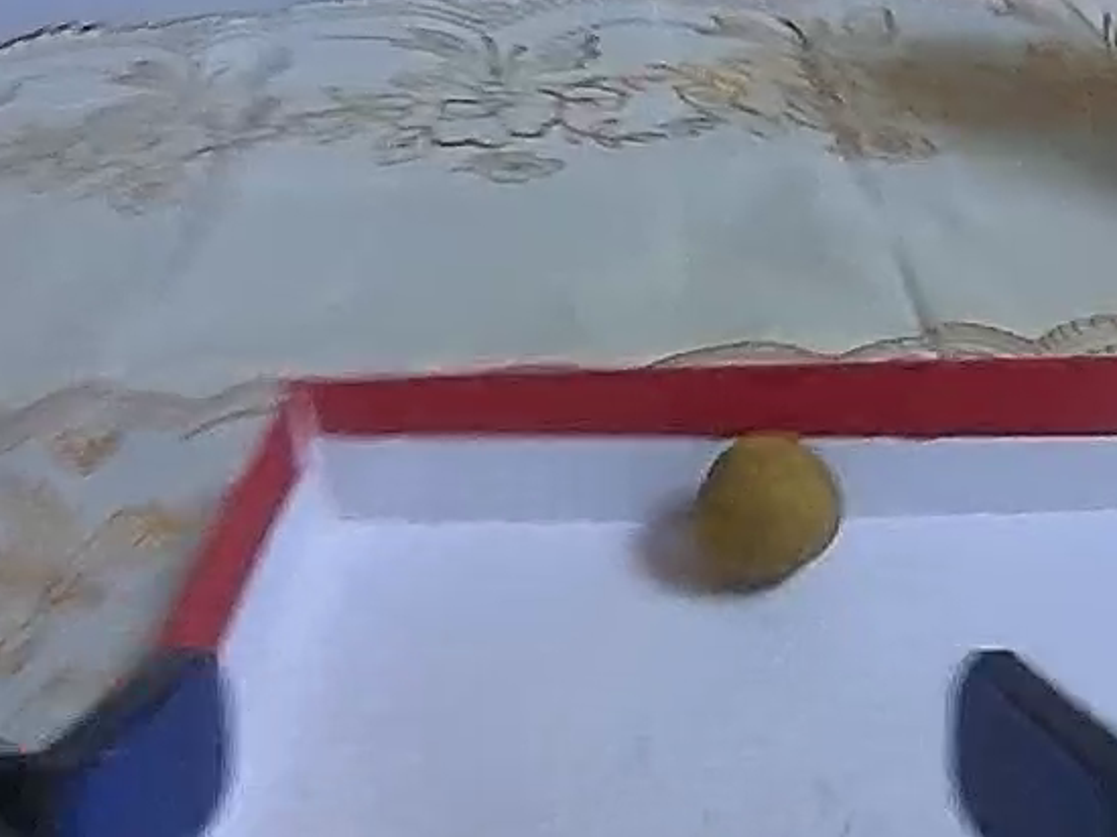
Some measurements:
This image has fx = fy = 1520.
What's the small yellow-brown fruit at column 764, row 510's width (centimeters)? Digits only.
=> 2.9
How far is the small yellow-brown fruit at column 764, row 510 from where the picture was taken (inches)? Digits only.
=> 11.2
